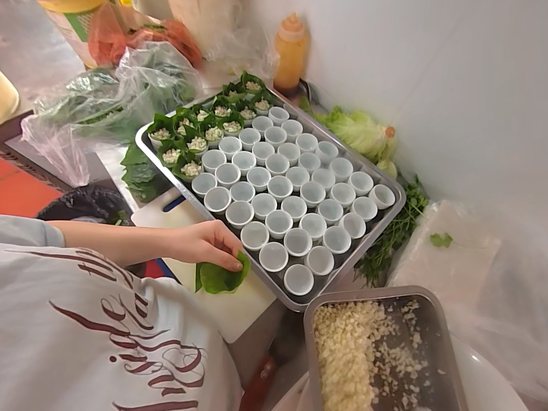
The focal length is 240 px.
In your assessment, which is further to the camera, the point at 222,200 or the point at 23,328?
the point at 222,200

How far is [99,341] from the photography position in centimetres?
19.6

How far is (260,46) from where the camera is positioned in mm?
677

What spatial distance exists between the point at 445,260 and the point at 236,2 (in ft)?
2.46

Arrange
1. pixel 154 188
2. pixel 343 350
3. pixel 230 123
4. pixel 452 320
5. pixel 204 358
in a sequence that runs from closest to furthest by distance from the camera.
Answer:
pixel 204 358 → pixel 343 350 → pixel 452 320 → pixel 154 188 → pixel 230 123

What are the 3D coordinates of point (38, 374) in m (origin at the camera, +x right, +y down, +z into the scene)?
(-0.146, 0.105, 0.149)

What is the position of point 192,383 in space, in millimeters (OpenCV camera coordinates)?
(-77, 167, 227)

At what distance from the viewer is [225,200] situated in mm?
471

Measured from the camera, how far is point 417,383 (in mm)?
355

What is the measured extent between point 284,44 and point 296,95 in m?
0.17

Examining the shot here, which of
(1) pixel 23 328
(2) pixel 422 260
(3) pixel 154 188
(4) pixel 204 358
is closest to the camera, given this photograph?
(1) pixel 23 328

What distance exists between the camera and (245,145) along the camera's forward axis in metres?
0.54

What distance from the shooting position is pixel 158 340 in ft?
0.82

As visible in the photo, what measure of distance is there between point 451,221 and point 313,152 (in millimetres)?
302

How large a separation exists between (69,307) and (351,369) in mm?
323

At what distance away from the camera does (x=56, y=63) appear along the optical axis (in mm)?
802

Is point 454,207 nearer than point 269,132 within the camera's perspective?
Yes

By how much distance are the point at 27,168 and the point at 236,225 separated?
32.63 inches

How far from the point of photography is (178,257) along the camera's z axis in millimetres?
330

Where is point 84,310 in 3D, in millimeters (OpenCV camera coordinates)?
(-154, 85, 195)

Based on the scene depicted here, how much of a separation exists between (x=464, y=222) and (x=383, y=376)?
30.8 cm

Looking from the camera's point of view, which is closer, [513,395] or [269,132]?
[513,395]

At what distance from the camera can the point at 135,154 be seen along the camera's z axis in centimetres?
55.8
